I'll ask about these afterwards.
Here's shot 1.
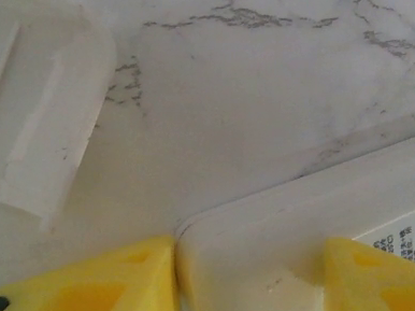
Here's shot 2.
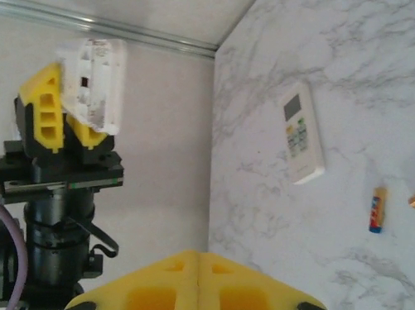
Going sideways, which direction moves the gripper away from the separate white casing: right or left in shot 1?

Right

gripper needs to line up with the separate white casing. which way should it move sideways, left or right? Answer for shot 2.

Left

